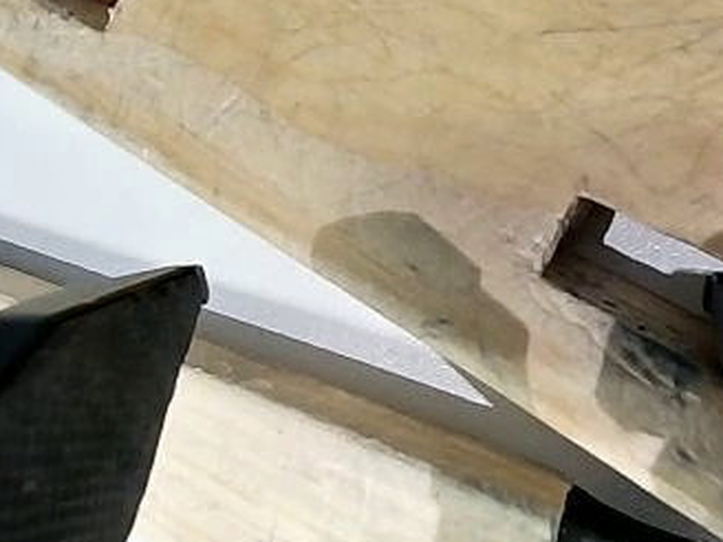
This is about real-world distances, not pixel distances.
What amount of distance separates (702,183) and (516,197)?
0.090 feet

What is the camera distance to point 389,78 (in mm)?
112

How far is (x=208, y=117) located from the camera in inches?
5.12

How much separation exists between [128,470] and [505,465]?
0.186ft

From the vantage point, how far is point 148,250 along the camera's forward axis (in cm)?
15.4

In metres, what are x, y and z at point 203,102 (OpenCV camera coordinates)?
(-0.029, -0.032, 0.131)

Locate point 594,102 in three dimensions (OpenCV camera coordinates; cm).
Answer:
(3.5, -2.5, 9.6)

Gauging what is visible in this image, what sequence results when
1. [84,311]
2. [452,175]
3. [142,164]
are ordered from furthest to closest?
[142,164] > [452,175] > [84,311]

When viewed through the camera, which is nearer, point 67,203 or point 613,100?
point 613,100

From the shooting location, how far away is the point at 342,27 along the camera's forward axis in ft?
0.383

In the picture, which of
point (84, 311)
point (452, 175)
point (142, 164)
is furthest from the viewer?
point (142, 164)

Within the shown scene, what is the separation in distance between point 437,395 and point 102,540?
0.059 m

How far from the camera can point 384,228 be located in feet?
0.367

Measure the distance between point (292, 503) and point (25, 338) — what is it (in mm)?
65

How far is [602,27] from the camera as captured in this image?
9.5cm

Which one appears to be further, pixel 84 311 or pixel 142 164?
pixel 142 164

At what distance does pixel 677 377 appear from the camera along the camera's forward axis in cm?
8.3

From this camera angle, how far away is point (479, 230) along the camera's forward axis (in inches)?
4.10

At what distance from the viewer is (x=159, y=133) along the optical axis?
136 mm

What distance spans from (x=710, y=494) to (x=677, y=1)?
69mm

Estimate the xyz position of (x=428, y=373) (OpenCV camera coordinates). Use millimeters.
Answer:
(13, 19, 124)

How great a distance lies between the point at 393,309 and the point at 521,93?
4.1 cm

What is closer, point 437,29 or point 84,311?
point 84,311
